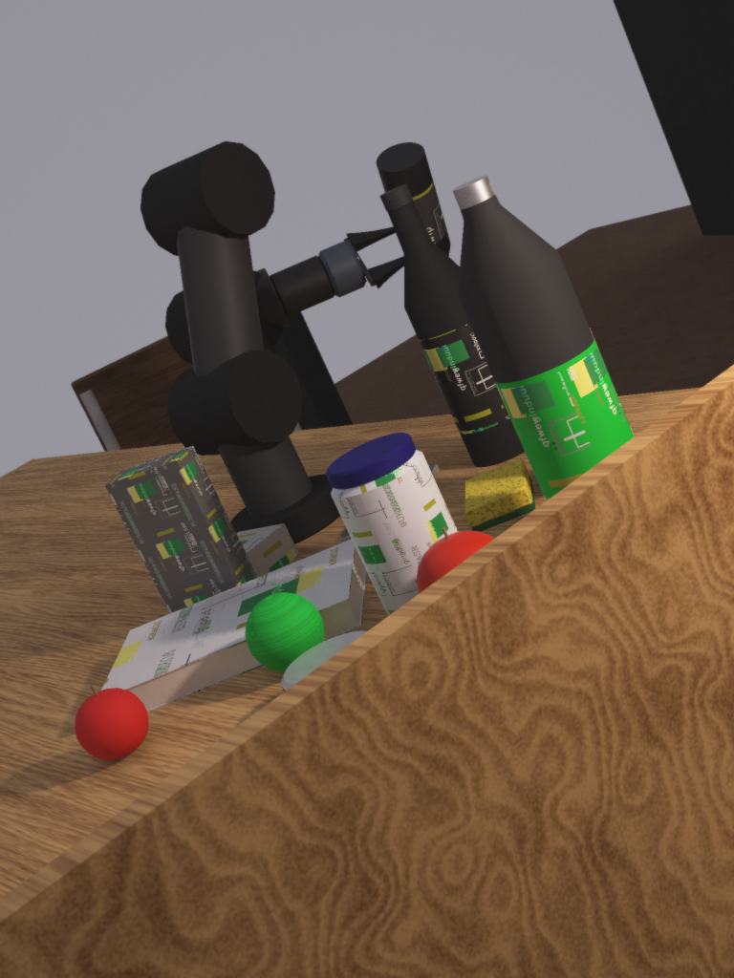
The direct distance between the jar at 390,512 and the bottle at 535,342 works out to 0.18 m.
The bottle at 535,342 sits 1.21 m from the camera.
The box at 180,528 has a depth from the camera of 1.50 m.
